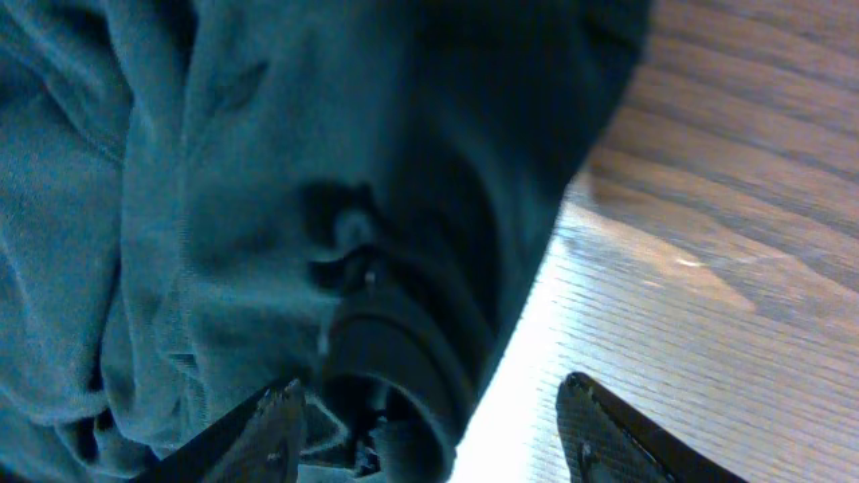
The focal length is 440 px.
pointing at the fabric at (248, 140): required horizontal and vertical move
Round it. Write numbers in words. five centimetres left / five centimetres up
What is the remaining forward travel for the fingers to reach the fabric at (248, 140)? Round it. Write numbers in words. five centimetres
